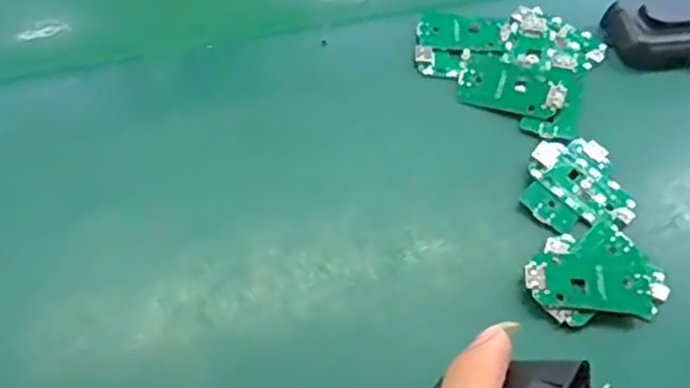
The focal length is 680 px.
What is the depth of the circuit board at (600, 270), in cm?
36.2
